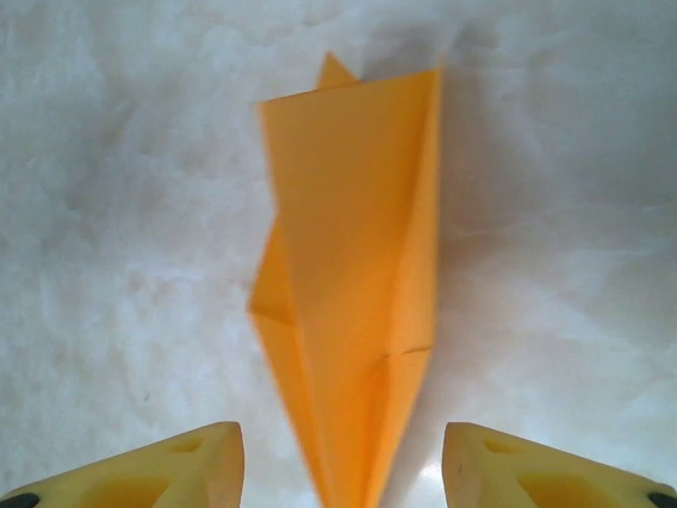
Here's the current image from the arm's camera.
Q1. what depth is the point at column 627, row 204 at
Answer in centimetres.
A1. 13.5 centimetres.

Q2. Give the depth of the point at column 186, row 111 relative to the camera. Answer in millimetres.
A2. 249 millimetres.

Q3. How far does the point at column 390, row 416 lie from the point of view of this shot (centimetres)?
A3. 16.1 centimetres.

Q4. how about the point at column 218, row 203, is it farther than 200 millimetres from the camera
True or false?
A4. True.

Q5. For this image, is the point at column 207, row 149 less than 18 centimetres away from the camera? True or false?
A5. False.

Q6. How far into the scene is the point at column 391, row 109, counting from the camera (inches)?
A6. 5.8 inches.

